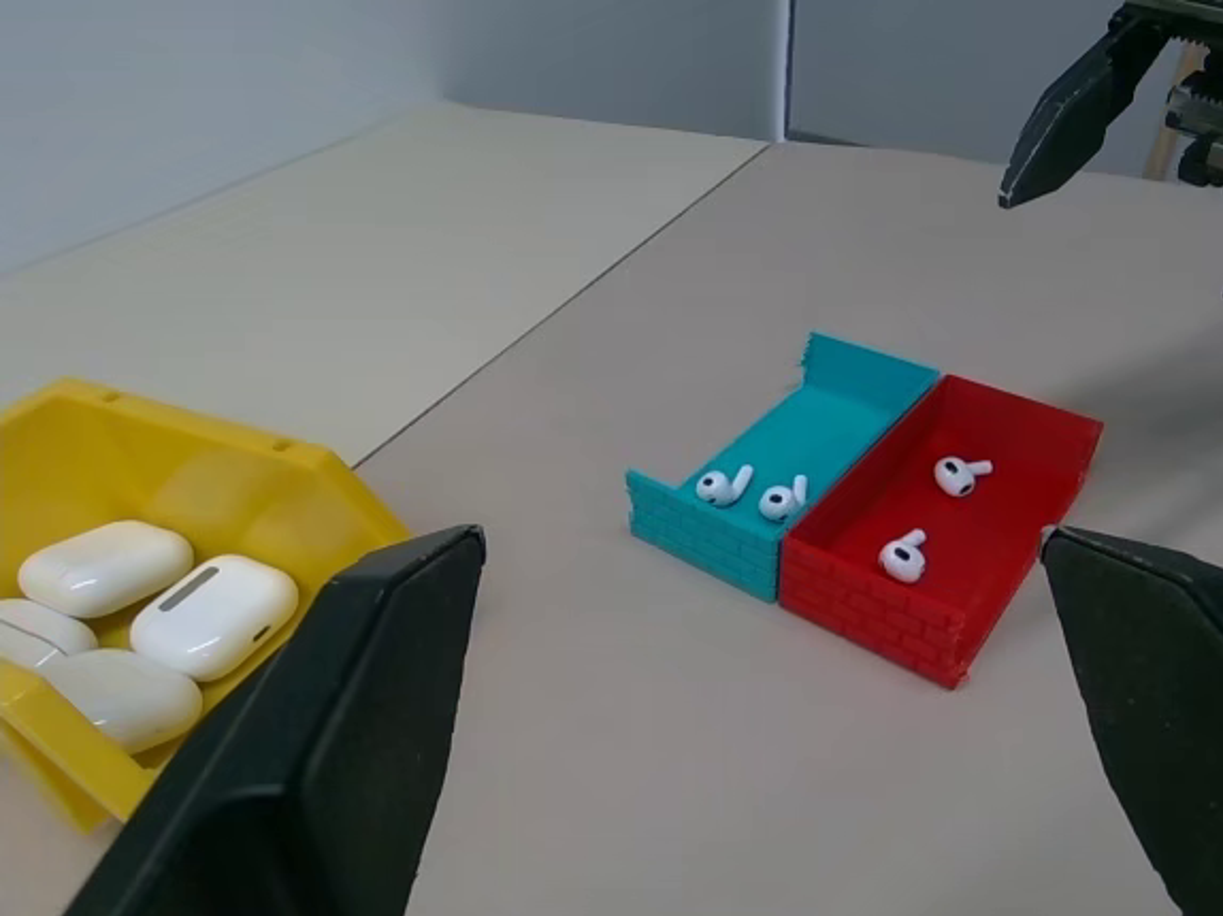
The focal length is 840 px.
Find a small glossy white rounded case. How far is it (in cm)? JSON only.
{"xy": [235, 601], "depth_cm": 28.7}
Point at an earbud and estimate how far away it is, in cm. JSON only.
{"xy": [712, 480], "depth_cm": 36.5}
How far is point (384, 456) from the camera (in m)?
0.406
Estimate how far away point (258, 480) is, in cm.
29.1
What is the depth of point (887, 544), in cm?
34.0
